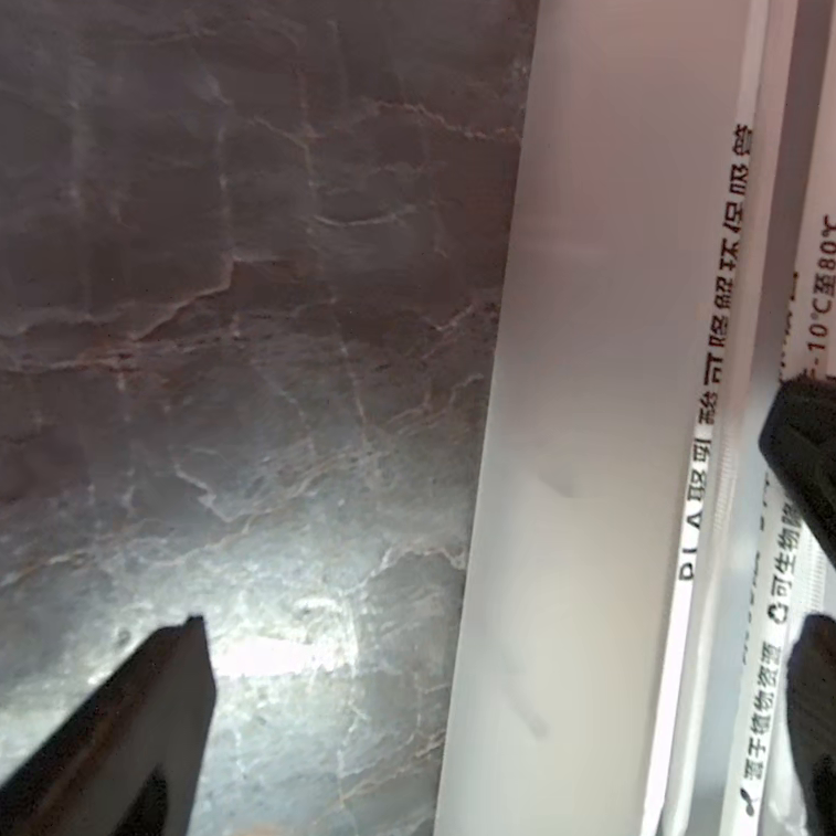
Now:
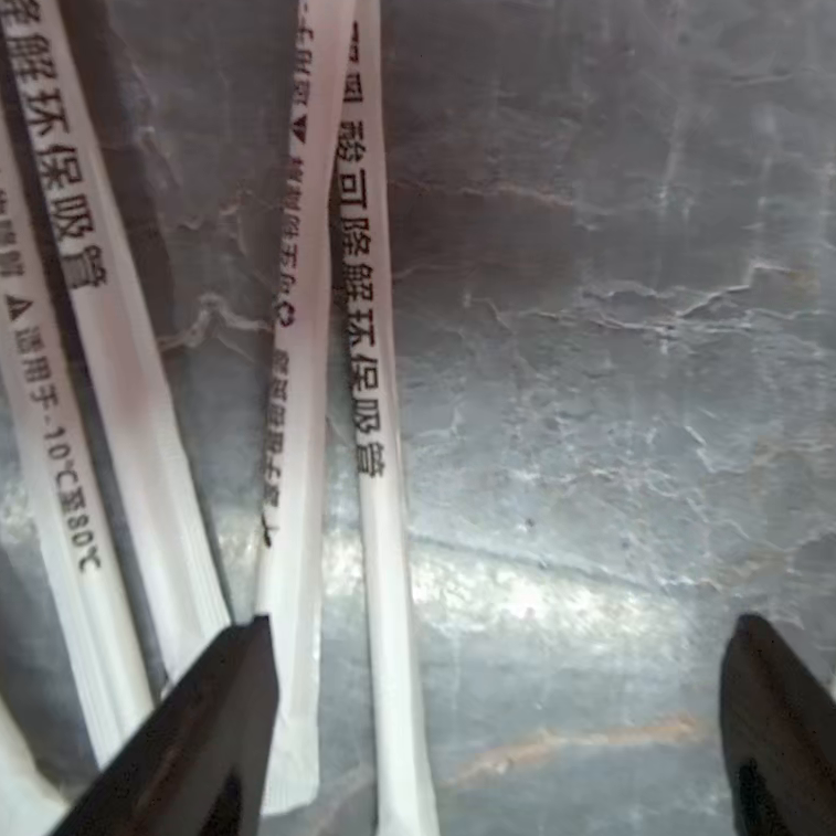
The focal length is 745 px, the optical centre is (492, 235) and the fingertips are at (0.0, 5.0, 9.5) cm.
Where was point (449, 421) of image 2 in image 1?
out of view
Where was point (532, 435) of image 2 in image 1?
out of view
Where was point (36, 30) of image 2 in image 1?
out of view
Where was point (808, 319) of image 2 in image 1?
[320, 311]
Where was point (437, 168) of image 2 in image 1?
out of view
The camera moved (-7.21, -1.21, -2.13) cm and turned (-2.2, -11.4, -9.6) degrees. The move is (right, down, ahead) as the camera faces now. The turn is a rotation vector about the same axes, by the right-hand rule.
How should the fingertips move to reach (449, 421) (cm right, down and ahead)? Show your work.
Match in image 1: out of view, so can't triangulate
Depth by eye ≈ 14.3 cm
Right of the camera ≈ -0.8 cm
Down from the camera ≈ 3.4 cm
From the fingertips = (right, down, depth) − fingertips = (-0.8, 3.4, 14.3) − (0.0, 5.0, 9.5) = (-0.8, -1.6, 4.8) cm
Between the fingers? no
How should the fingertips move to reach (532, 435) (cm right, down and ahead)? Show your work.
Match in image 1: out of view, so can't triangulate
Depth by eye ≈ 14.7 cm
Right of the camera ≈ 0.8 cm
Down from the camera ≈ 3.7 cm
From the fingertips = (right, down, depth) − fingertips = (0.8, 3.7, 14.7) − (0.0, 5.0, 9.5) = (0.8, -1.3, 5.2) cm
Between the fingers? no
